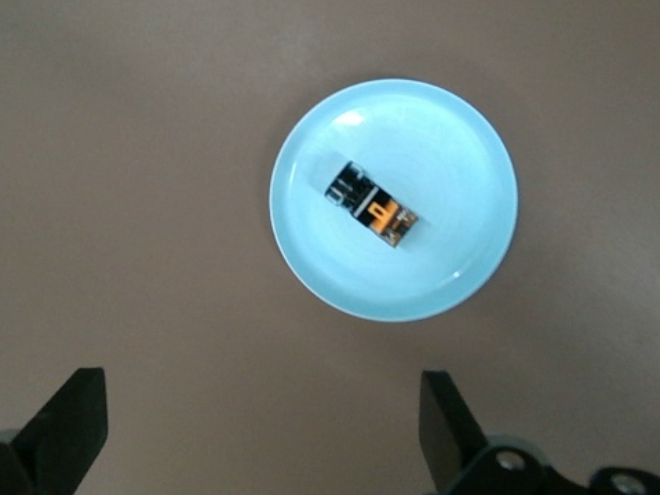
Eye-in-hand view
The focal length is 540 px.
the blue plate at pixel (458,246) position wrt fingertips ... 13.5 cm to the right, then 0.3 cm up, then 25.1 cm forward
